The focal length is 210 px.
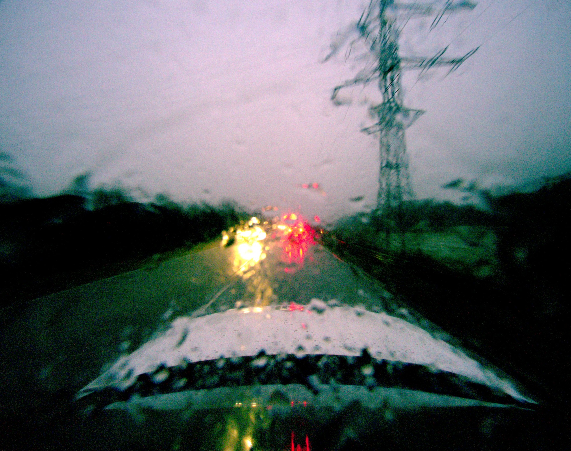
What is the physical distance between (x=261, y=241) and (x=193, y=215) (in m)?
11.4

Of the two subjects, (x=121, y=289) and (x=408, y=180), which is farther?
(x=408, y=180)

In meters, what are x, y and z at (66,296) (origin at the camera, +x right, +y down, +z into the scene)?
(-5.22, 1.66, 5.01)

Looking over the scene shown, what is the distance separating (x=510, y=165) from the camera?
4768 mm

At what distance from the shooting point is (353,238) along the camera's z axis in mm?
11891

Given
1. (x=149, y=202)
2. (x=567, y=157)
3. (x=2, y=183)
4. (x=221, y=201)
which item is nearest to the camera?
(x=567, y=157)

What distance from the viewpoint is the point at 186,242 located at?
20.4 metres

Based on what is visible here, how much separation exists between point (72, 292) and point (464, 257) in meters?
9.57

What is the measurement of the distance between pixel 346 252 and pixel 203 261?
7.02 m

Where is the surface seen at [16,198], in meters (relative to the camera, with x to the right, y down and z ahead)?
(-11.29, -1.05, 8.83)

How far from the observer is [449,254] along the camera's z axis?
4.24 m

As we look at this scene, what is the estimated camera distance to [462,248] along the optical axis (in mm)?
5170

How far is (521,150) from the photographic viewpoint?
440 centimetres

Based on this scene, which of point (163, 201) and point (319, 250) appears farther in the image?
point (319, 250)

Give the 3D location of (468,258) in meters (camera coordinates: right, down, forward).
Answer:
(4.38, 0.83, 5.24)

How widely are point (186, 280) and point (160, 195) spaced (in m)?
13.8

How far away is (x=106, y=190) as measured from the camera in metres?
14.9

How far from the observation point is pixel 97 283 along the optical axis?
19.6ft

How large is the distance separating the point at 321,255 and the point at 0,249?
66.0ft

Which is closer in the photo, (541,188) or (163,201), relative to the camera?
(541,188)

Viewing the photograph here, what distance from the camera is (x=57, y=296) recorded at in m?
4.97

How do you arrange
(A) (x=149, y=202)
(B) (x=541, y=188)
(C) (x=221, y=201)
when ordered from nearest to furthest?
(B) (x=541, y=188)
(A) (x=149, y=202)
(C) (x=221, y=201)

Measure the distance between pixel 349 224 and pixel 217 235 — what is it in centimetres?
2156
